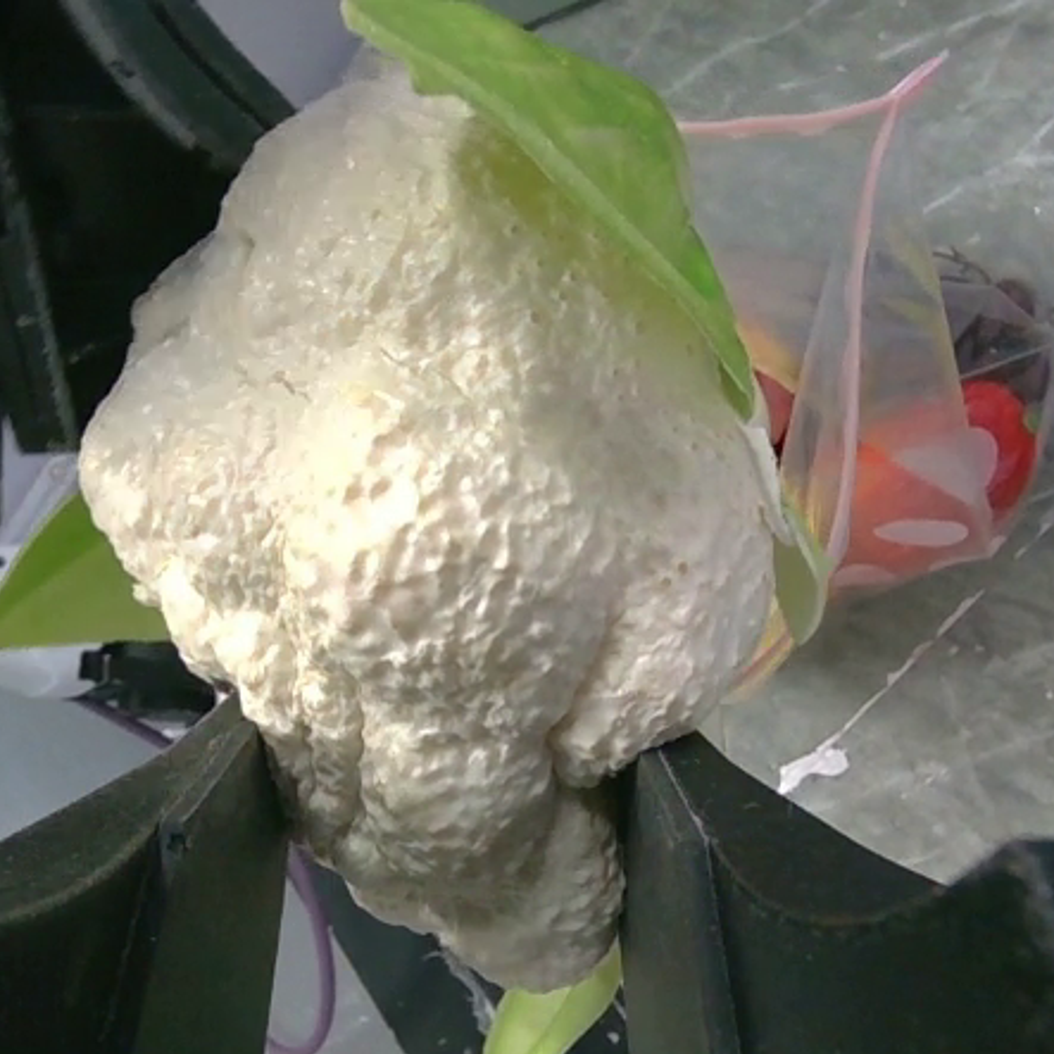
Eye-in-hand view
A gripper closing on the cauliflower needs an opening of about 7.9 cm.
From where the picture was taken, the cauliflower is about 10.0 cm away.
